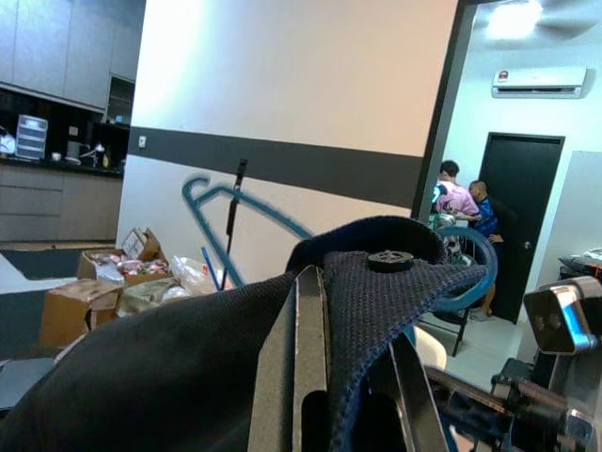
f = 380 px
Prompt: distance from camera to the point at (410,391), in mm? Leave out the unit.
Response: 67

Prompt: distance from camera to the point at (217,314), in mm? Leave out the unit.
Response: 116

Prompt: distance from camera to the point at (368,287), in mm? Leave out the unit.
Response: 82

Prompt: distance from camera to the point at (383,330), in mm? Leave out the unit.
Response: 70

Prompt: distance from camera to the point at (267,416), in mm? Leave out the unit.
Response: 63

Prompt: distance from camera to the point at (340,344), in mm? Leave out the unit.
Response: 71

